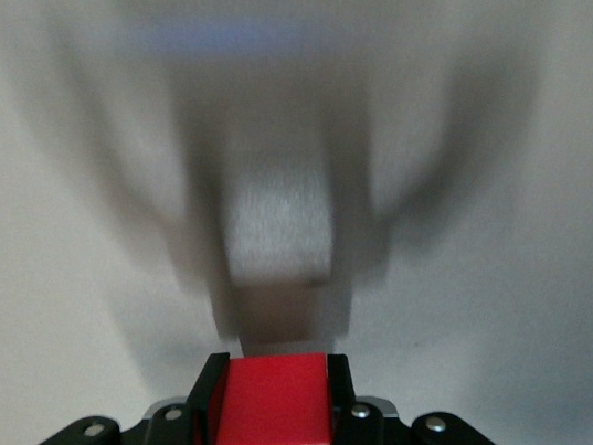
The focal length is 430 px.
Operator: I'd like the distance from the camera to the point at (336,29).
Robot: 0.109 m.
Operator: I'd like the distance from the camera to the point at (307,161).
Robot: 0.129 m.
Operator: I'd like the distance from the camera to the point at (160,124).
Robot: 0.122 m.
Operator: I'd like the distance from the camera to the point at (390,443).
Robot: 0.108 m.
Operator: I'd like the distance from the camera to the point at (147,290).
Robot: 0.157 m.
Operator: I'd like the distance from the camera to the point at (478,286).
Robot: 0.157 m.
